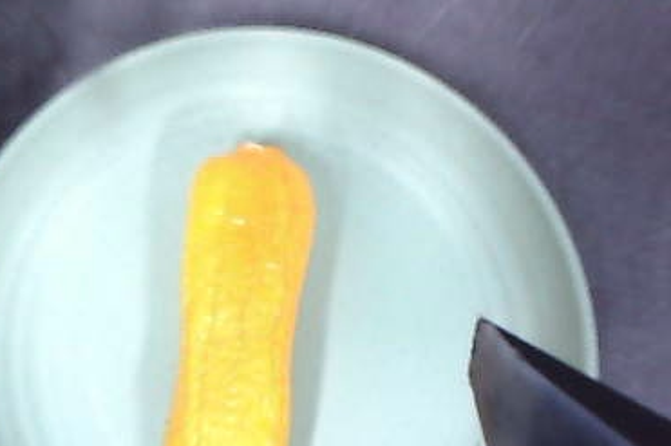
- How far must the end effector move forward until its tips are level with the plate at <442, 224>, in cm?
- Approximately 12.7 cm.
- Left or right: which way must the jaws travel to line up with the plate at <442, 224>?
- For the plate at <442, 224>, it's right.
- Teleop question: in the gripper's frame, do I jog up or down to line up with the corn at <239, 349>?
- It's down in the gripper's frame.
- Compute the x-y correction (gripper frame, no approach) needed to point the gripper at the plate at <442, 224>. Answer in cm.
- Go 7.2 cm right and 3.6 cm down.
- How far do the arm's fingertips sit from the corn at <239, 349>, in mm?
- roughly 101 mm
